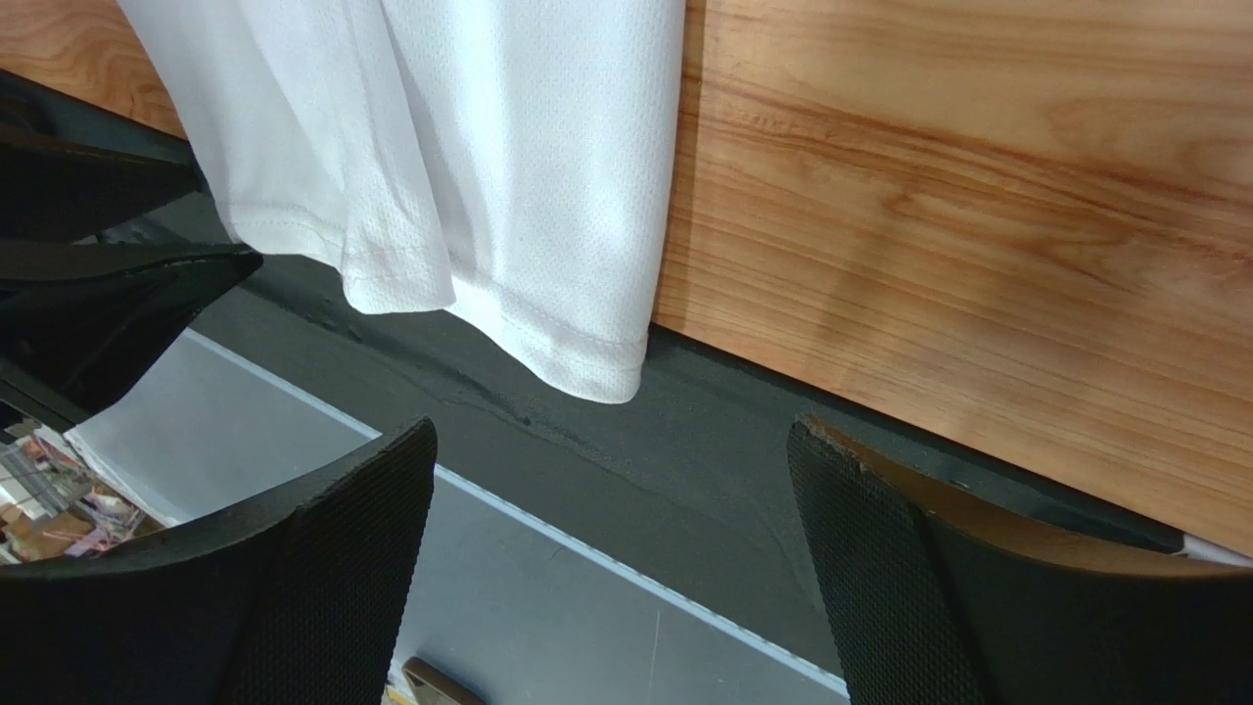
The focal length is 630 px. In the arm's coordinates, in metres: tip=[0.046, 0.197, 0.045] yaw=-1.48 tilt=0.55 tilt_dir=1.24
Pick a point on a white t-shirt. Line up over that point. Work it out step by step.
White t-shirt: pixel (433, 135)
Where the gripper would land: (683, 339)
Gap right in the image: about -0.076 m
Gap up in the image: about 0.046 m
Image right, in the arm's axes = (cos(yaw), sin(yaw)) = (cos(-1.48), sin(-1.48)) = (0.091, -0.996)
Image up, in the arm's axes = (-sin(yaw), cos(yaw)) = (0.996, 0.091)
Move = gap right * image right + gap up * image up = -0.076 * (0.091, -0.996) + 0.046 * (0.996, 0.091) = (0.039, 0.080) m
Goal = tip + move = (0.046, 0.197) + (0.039, 0.080) = (0.085, 0.277) m
Distance to move = sqrt(0.039^2 + 0.080^2) = 0.089 m
Lined up already (within 0.02 m)? 0.089 >= 0.02, so no
